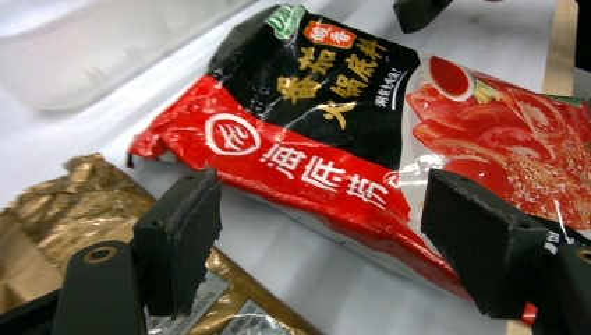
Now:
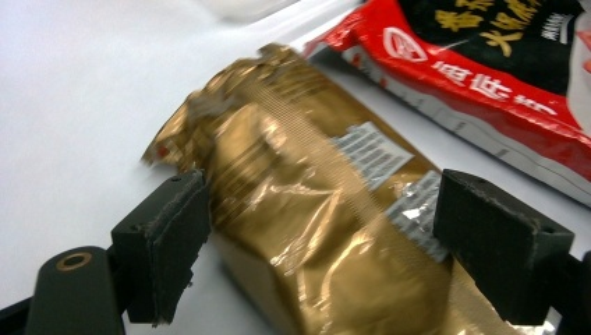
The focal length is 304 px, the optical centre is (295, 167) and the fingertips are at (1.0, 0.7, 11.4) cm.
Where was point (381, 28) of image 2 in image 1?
[201, 122]
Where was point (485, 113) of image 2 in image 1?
[309, 214]
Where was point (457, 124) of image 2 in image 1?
[296, 216]
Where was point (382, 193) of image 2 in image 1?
out of view
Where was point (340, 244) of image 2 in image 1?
out of view
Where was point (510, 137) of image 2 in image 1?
[340, 233]
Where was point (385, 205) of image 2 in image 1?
out of view
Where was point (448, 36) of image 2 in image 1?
[286, 111]
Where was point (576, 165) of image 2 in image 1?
[401, 257]
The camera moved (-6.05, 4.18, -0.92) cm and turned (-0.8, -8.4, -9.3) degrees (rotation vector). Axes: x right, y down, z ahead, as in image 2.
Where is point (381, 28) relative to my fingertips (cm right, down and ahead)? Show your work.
Same point in image 1: (201, 122)
Lens distortion: small
With the camera's turn undone = (201, 122) rotated by (0.8, 8.4, 9.3) degrees = (256, 109)
Parallax in x = 256 - 381 = -125 px
Pixels from centre = 256 - 295 = -39 px
Depth = (focal length * move right - pixels from centre * move ahead) / parallax = (304 * (-6.05) - (-39) * (-0.92)) / (-125) = (-1839.2 - 35.88) / (-125) = -1875.08 / (-125) = 15.0 cm
Right of the camera = (x - centre x) * depth / focal length = (381 - 295) * 15.0 / 304 = 4.2 cm
Down from the camera = (y - centre y) * depth / focal length = (28 - 167) * 15.0 / 304 = -6.9 cm
Offset = (right, down, depth) - fingertips = (4.2, -6.9, 15.0) - (1.0, 0.7, 11.4) = (3.2, -7.6, 3.6) cm
Would closing now pinch that exact spot? no
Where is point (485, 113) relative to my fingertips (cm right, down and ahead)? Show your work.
Same point in image 1: (309, 214)
Lens distortion: small
With the camera's turn undone = (309, 214) rotated by (0.8, 8.4, 9.3) degrees = (346, 216)
Parallax in x = 346 - 485 = -139 px
Pixels from centre = 346 - 295 = 51 px
Depth = (focal length * move right - pixels from centre * move ahead) / parallax = (304 * (-6.05) - 51 * (-0.92)) / (-139) = (-1839.2 - (-46.92)) / (-139) = -1792.28 / (-139) = 12.9 cm
Right of the camera = (x - centre x) * depth / focal length = (485 - 295) * 12.9 / 304 = 8.1 cm
Down from the camera = (y - centre y) * depth / focal length = (113 - 167) * 12.9 / 304 = -2.3 cm
Offset = (right, down, depth) - fingertips = (8.1, -2.3, 12.9) - (1.0, 0.7, 11.4) = (7.1, -3.0, 1.5) cm
Would closing now pinch that exact spot? no
